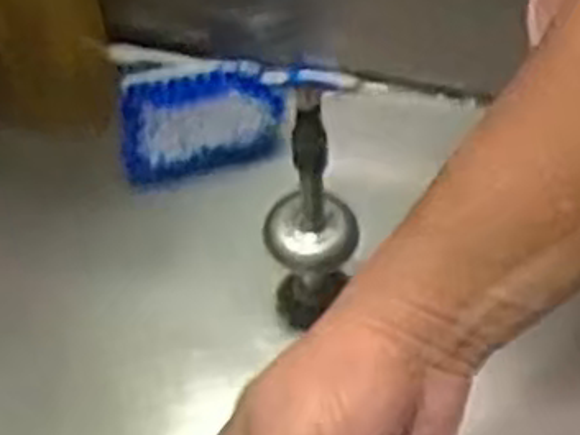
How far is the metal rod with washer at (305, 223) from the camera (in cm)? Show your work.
Edges: (293, 87), (331, 304)
Actual size ≈ 12.5 cm
Size in the image = √((331 - 293)² + (304 - 87)²) = 220 px
Focal length ≈ 1120 px
Depth = focal length · actual size / size in the image = 1120 · 12.5 / 220 = 63.6 cm
